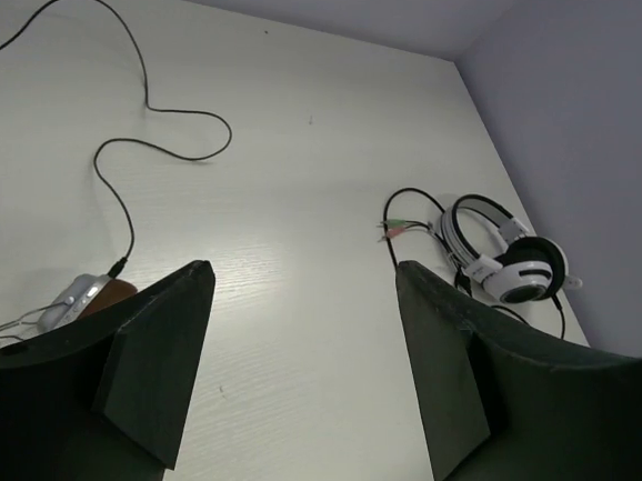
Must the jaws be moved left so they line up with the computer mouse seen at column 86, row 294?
Yes.
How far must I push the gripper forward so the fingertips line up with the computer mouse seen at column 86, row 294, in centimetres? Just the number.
8.0
